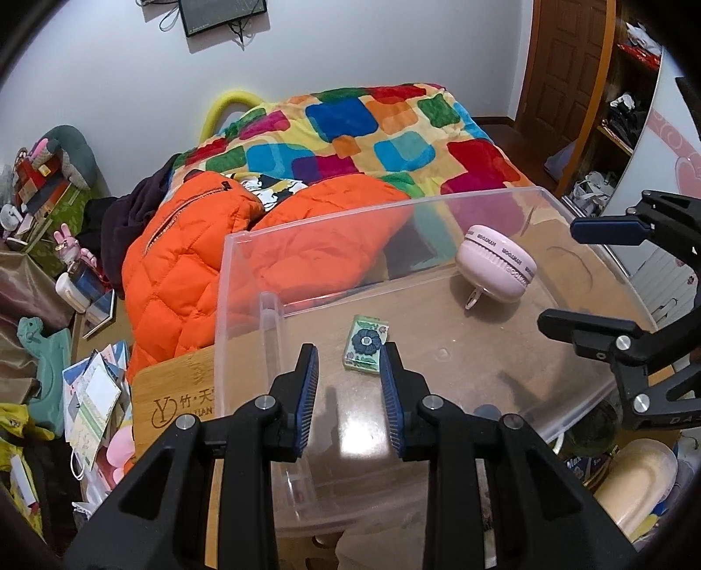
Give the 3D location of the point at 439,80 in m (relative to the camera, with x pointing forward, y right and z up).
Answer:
(1.387, 0.607, 1.393)

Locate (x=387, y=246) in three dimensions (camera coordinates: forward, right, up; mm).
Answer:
(194, 26, 27)

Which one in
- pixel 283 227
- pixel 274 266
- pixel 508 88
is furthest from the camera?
pixel 508 88

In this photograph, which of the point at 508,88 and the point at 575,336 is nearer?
the point at 575,336

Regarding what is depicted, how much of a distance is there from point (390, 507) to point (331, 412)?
7.4 cm

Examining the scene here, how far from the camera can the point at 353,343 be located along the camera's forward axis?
0.17m

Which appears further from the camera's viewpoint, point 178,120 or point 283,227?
point 178,120

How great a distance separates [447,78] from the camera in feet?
4.54

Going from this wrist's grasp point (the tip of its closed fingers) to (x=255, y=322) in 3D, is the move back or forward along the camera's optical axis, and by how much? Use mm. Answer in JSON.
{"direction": "forward", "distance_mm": 35}

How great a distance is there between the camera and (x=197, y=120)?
1091 mm

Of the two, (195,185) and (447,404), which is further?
(195,185)

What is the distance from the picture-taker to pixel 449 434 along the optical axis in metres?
0.06

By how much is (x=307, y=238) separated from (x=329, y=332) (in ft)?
0.23

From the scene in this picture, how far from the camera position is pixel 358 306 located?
8.18 inches

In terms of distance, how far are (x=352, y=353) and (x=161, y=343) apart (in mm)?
218

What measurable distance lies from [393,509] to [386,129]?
69.1cm

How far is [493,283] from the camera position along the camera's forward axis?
15.9 cm

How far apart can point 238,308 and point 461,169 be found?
1.725 feet

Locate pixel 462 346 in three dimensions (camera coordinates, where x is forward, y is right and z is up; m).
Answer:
(0.179, 0.080, -0.046)

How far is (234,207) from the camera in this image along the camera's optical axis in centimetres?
25.8

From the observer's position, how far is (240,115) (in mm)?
1180

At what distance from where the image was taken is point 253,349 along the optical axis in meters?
0.15

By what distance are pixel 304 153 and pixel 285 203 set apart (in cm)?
35.8

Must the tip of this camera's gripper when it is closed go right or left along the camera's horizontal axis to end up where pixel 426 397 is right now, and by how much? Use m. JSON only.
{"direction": "right", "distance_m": 0.024}

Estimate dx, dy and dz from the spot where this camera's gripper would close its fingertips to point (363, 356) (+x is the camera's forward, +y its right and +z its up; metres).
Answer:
(0.035, 0.008, -0.012)

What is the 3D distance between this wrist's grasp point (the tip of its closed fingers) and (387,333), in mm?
49

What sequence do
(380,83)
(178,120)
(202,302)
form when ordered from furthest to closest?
(380,83), (178,120), (202,302)
